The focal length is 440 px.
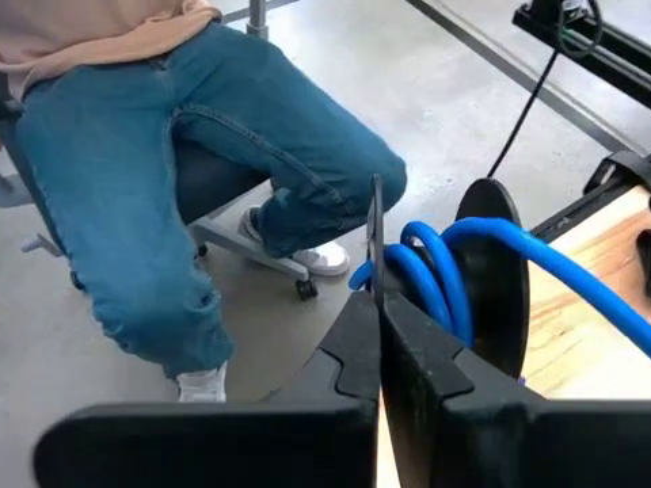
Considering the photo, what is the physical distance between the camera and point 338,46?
6.317ft

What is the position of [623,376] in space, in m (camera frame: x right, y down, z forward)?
(0.225, 0.100, 0.325)

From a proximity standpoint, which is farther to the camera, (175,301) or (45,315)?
(45,315)

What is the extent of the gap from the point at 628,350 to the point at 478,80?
64.91 inches

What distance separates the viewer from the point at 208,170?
79.1 cm

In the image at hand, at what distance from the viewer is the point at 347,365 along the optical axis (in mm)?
68

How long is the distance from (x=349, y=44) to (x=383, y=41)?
15.3 cm

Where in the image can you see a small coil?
(429, 271)

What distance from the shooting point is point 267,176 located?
0.83 m

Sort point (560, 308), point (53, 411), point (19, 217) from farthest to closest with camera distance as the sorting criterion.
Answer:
1. point (19, 217)
2. point (53, 411)
3. point (560, 308)

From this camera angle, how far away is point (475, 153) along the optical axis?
1523 mm

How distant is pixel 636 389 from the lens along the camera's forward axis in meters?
0.32

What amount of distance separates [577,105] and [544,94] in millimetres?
126

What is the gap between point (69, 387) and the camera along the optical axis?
106.8 cm

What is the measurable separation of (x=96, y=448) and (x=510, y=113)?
1828 mm

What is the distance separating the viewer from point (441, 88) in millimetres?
1736

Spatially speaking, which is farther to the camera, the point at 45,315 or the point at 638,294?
the point at 45,315

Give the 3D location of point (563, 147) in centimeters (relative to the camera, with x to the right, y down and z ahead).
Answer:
(84.0, -34.2, 152.0)
